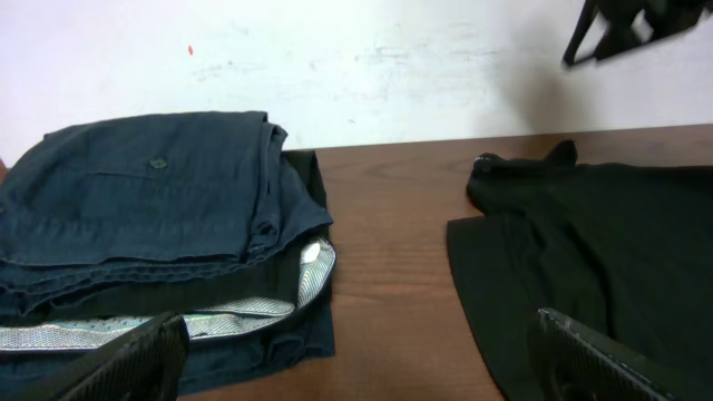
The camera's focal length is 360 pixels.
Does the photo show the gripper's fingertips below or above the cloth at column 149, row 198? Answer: The gripper's fingertips appear below the cloth at column 149, row 198 in the photo.
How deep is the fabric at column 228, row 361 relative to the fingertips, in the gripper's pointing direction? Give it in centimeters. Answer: Approximately 11 cm.
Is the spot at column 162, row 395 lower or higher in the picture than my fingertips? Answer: The spot at column 162, row 395 is lower in the picture.
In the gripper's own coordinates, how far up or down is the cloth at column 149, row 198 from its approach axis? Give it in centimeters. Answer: The TCP, moving up or down in the gripper's own frame to center on the cloth at column 149, row 198, needs to go 6 cm down.
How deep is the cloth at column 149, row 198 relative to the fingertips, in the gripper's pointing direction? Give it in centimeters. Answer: Approximately 19 cm.
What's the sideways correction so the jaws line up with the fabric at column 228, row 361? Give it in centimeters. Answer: 9 cm to the left to line up with the fabric at column 228, row 361.
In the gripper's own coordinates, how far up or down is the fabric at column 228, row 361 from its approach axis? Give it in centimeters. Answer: It's 15 cm down.
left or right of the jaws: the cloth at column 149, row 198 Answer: Left, I think.
